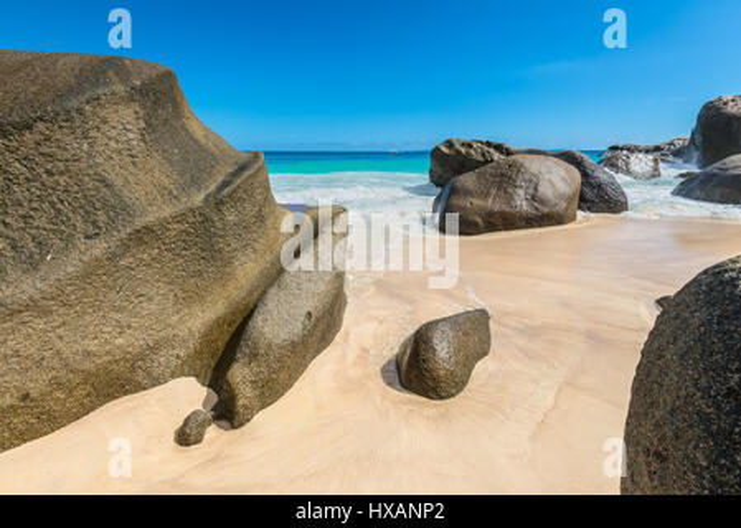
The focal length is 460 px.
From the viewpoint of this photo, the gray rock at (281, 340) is 135in away.
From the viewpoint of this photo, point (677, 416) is 90in away.
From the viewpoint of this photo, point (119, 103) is 132in away.
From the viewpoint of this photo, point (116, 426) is 123in away.
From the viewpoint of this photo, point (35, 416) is 118in away.
